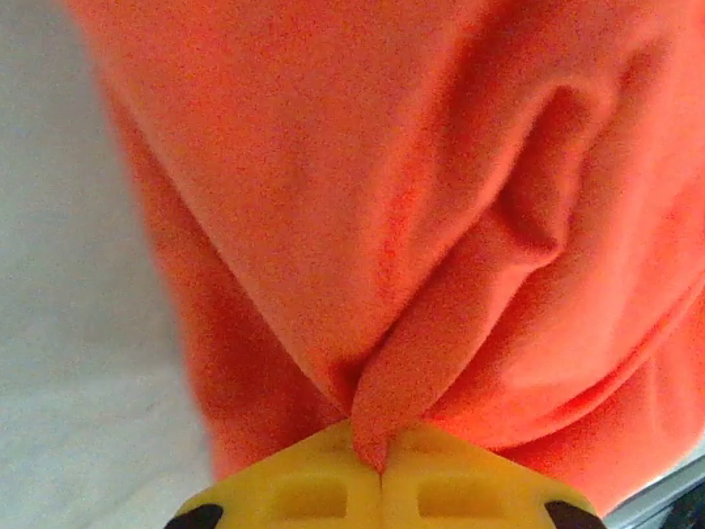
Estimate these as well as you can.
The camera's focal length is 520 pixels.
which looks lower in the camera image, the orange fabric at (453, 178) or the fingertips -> The fingertips.
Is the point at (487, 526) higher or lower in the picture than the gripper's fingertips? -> Lower.
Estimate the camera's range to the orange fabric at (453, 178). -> 8.7 cm.
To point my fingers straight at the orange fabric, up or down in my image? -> Up.
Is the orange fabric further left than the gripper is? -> No.
